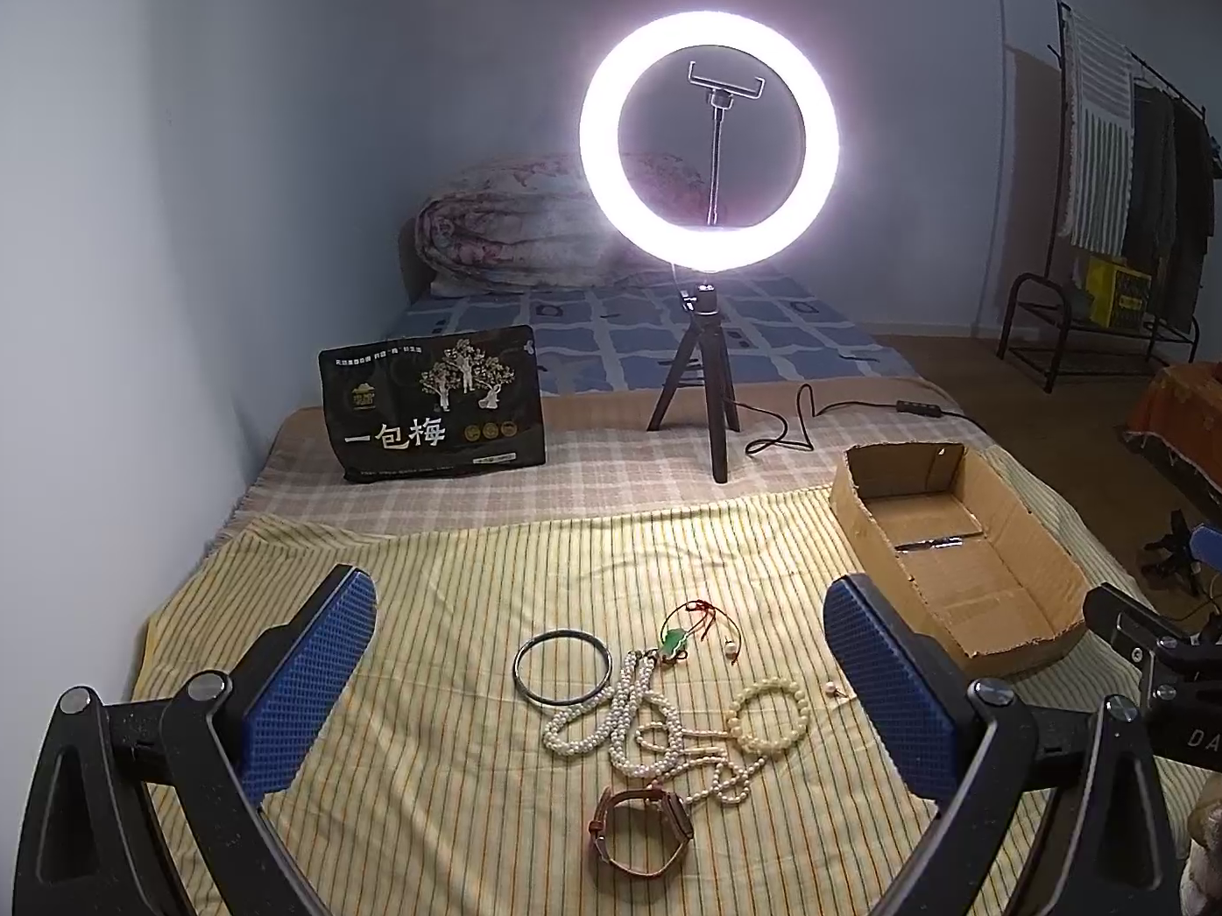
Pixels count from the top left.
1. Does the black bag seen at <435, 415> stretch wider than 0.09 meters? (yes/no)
yes
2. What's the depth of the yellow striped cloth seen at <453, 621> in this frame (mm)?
392 millimeters
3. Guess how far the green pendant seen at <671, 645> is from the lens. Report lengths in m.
0.366 meters
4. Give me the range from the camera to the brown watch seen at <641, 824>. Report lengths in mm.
250 millimeters
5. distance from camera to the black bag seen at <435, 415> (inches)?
21.8 inches
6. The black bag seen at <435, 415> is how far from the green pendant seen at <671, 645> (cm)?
33.7 centimeters
